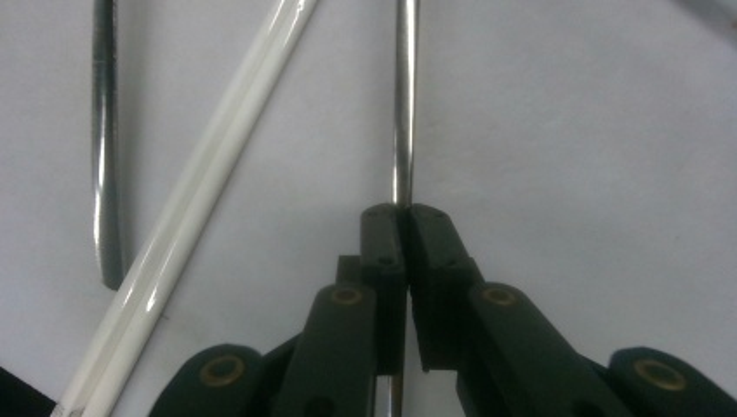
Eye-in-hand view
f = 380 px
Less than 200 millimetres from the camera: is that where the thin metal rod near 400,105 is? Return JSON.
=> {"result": true}
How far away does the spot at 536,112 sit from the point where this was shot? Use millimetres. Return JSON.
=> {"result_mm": 113}
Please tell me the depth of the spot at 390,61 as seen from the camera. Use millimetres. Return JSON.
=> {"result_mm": 113}
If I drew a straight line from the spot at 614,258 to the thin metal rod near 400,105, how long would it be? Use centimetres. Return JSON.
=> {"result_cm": 8.1}
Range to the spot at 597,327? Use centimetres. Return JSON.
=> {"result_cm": 11.8}
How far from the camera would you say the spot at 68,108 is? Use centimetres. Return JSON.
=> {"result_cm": 11.7}
